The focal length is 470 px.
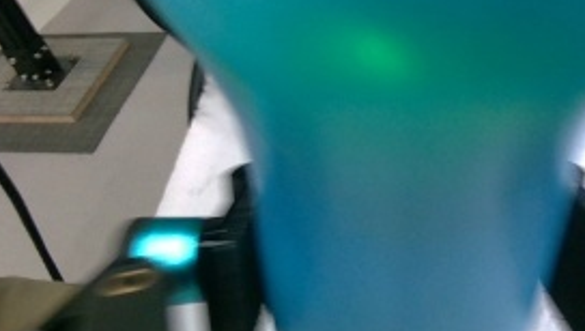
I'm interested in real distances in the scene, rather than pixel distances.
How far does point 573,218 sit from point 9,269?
132.5cm

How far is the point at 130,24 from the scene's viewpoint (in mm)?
1923

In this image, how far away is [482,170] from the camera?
5.3 cm

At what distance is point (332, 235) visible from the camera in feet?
0.208

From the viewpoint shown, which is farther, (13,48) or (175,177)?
(13,48)

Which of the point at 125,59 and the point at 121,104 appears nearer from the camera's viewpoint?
the point at 121,104

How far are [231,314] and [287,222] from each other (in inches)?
0.82

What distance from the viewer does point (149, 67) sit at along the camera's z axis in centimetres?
169.0

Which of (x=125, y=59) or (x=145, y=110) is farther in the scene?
(x=125, y=59)

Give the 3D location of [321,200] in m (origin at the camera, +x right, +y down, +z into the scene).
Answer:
(0.004, 0.005, 0.061)

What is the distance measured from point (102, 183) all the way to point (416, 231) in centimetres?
135.8

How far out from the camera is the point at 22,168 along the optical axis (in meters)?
1.410

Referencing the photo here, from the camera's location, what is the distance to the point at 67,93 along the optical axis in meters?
1.600

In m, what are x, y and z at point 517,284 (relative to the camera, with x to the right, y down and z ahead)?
(0.033, 0.018, 0.065)

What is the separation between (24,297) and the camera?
15.59 inches

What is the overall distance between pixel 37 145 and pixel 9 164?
89mm

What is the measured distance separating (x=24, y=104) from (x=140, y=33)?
49.6 centimetres

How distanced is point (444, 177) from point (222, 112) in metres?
0.293

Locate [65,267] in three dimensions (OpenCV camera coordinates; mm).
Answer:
(-513, 234, 1141)

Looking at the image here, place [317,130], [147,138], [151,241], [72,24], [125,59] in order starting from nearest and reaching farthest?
[317,130] < [151,241] < [147,138] < [125,59] < [72,24]

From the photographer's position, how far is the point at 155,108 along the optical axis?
59.87 inches

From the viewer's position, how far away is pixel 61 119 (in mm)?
1532

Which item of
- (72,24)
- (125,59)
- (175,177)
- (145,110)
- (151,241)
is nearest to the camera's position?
(151,241)
